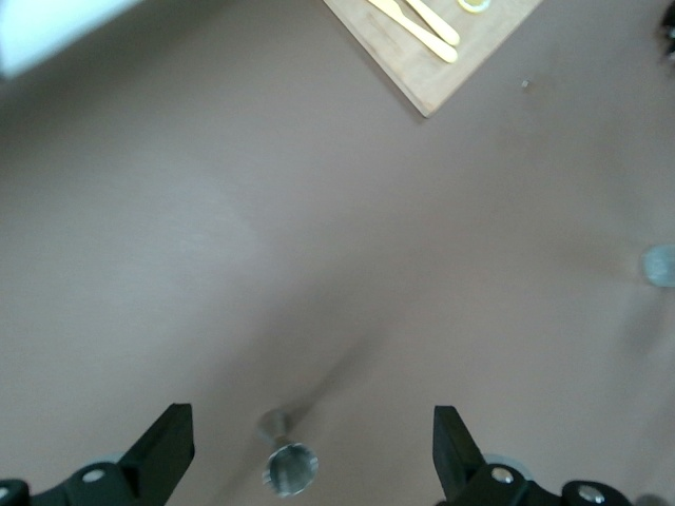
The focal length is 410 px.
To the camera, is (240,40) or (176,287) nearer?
(176,287)

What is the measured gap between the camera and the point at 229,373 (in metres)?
0.48

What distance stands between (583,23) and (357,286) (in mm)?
583

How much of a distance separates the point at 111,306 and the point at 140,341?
50 millimetres

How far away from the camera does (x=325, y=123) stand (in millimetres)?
527

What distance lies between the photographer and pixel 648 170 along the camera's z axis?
70.0 centimetres

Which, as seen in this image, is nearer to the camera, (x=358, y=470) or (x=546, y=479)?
(x=358, y=470)

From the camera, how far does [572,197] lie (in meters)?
0.65

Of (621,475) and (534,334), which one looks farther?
(621,475)

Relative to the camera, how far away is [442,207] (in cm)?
57.4

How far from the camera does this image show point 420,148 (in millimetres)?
567

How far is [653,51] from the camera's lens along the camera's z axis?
0.71 meters

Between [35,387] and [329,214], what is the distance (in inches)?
14.64

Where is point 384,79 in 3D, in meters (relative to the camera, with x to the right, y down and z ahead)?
(0.059, -0.242, 0.554)

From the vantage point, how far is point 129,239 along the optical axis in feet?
1.49

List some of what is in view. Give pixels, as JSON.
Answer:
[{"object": "jigger", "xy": [286, 462]}]

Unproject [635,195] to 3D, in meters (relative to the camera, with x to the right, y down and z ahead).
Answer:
(0.501, -0.105, 0.688)
